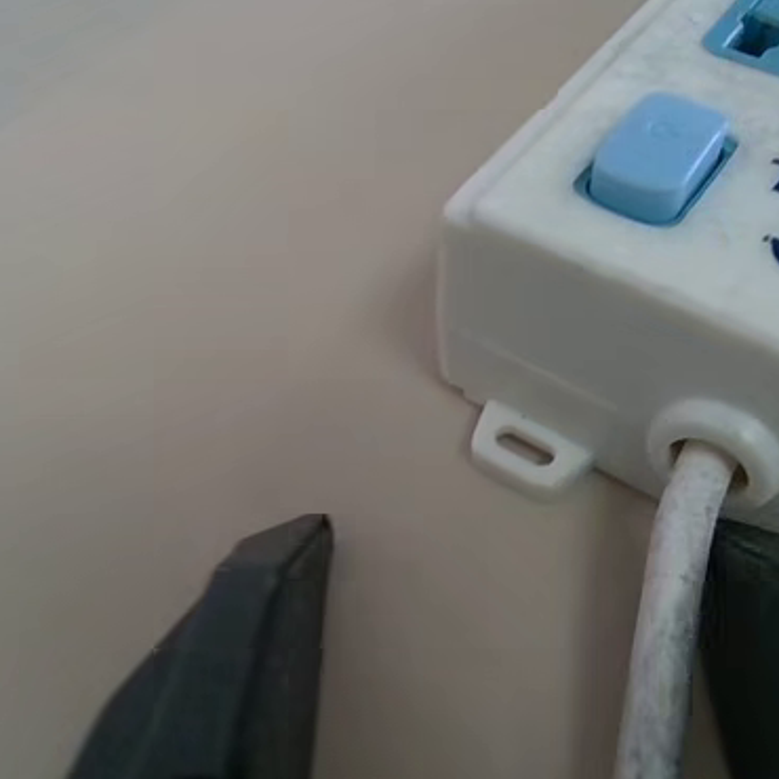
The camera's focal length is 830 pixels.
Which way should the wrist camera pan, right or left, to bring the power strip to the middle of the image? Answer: right
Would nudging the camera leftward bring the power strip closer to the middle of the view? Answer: no
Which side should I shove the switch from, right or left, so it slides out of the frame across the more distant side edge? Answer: right
